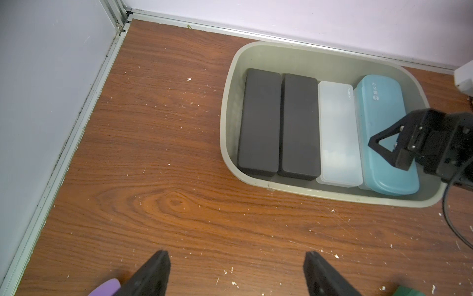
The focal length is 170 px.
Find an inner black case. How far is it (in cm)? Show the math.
Pixel: (299, 125)
Endpoints: (299, 178), (303, 76)
Span in the image = √((303 - 299)² + (178 - 76)²) = 102 px
Real span ≈ 19.5 cm
Distance = focal length · real span / span in the image = 170 · 19.5 / 102 = 32.5 cm
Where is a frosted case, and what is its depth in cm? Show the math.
Pixel: (337, 133)
Endpoints: (340, 83), (340, 186)
Span in the image = 186 - 83 = 103 px
Real span ≈ 19.3 cm
Distance = focal length · real span / span in the image = 170 · 19.3 / 103 = 31.9 cm
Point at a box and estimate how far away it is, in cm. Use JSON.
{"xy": [307, 55], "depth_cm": 32.1}
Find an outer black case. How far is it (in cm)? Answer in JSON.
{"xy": [258, 120], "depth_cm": 29.7}
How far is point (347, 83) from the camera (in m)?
0.35
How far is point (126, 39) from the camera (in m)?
0.39
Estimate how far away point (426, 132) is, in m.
0.19
